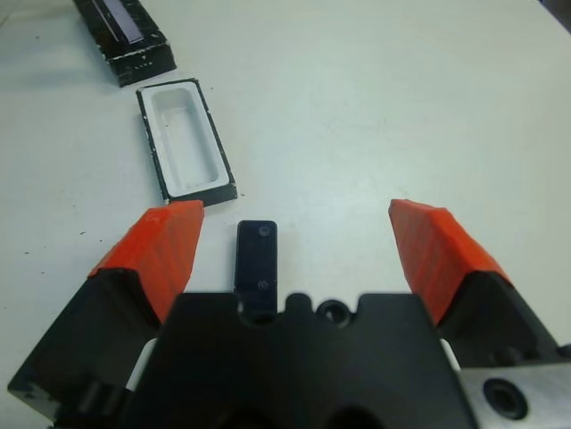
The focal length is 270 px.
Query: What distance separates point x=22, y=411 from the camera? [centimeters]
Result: roughly 14.9 centimeters
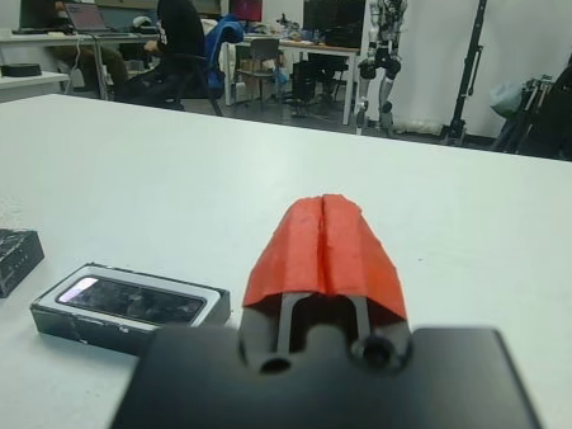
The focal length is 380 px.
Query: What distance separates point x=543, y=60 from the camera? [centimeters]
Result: roughly 271.7 centimeters
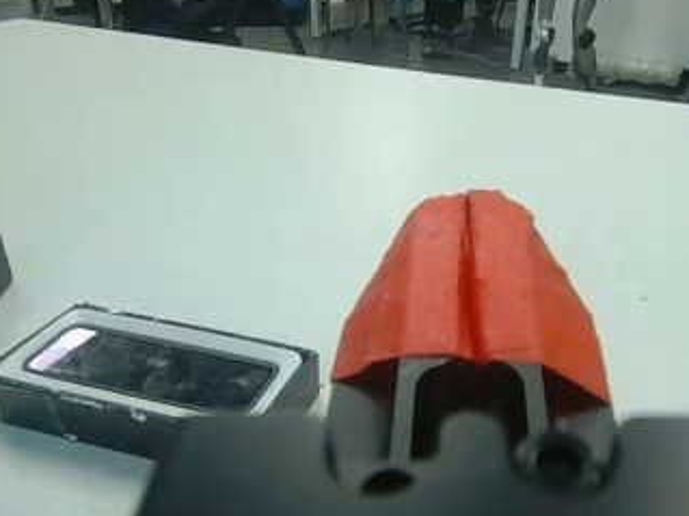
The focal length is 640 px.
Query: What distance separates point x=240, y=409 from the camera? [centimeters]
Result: roughly 22.5 centimeters
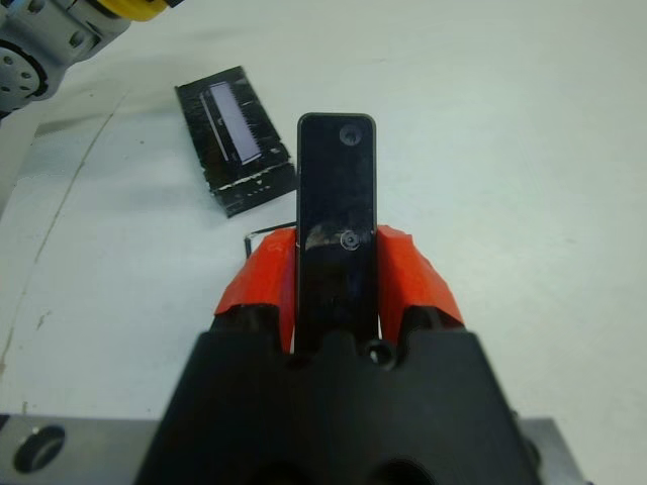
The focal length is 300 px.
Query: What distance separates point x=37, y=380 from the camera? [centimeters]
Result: roughly 16.8 centimeters
